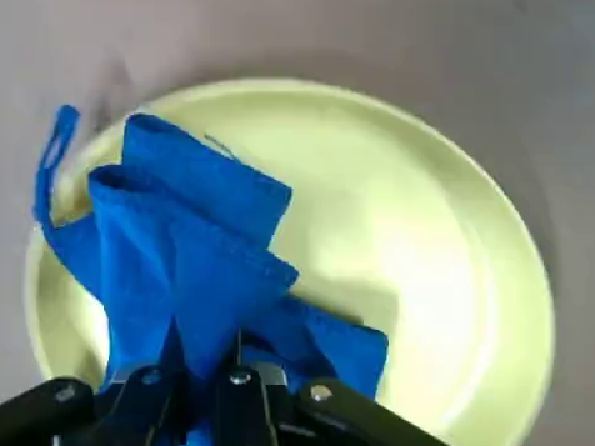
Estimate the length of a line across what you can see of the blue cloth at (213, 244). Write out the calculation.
Physical span ≈ 6.5 cm
Endpoints: (199, 389), (222, 155)
Span in pixels = √((222 - 199)² + (389 - 155)²) = 235 px
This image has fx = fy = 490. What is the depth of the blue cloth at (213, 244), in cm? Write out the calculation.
Distance from the camera = focal length · physical span / span in pixels = 490 · 6.5 / 235 = 13.6 cm
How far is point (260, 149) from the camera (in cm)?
17.6
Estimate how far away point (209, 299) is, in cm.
13.2
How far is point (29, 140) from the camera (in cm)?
19.6
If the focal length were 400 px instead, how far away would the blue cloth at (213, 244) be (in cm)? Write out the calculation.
Distance from the camera = focal length · physical span / span in pixels = 400 · 6.5 / 235 = 11.1 cm
